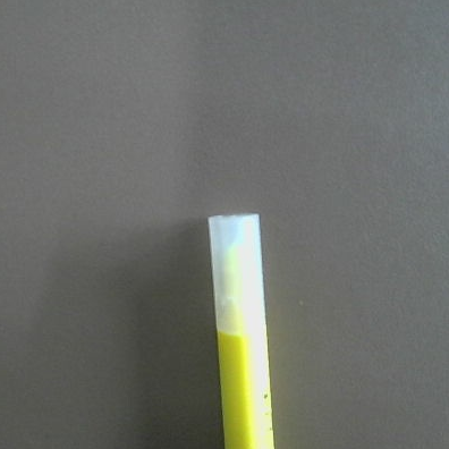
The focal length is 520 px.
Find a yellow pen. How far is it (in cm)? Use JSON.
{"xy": [233, 233], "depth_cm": 15.7}
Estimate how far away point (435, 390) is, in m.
0.173
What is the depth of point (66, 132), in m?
0.165
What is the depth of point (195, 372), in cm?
17.1
